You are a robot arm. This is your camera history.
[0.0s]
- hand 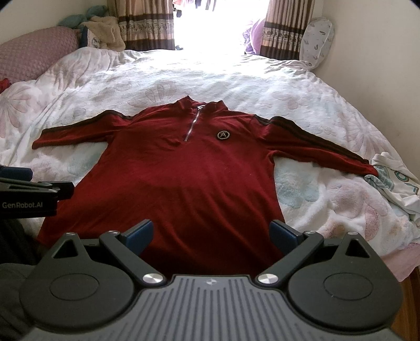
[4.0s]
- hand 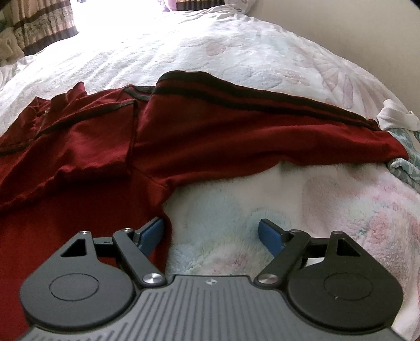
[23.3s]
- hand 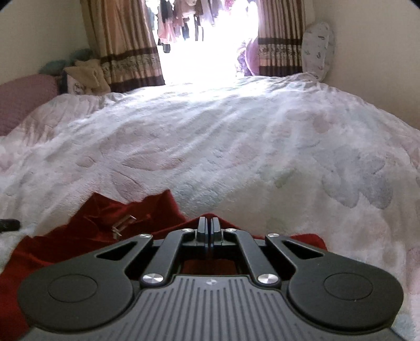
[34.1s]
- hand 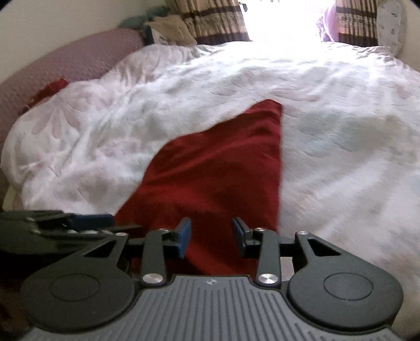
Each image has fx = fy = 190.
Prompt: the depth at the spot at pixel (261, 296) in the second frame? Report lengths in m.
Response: 0.048 meters

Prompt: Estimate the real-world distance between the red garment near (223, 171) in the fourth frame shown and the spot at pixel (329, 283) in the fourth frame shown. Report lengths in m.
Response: 0.186 meters

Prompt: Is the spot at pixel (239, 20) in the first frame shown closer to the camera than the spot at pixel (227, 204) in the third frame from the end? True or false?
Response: false

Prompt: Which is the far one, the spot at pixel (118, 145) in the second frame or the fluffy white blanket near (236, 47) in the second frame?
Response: the fluffy white blanket near (236, 47) in the second frame

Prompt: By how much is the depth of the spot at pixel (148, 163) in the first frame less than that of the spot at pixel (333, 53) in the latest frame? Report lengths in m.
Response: 0.360 meters

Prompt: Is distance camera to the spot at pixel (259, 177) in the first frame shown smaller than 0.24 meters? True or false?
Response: false

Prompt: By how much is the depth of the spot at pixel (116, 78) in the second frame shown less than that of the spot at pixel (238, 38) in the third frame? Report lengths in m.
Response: 1.776 meters

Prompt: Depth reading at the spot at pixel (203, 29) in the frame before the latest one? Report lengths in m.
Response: 2.166 meters

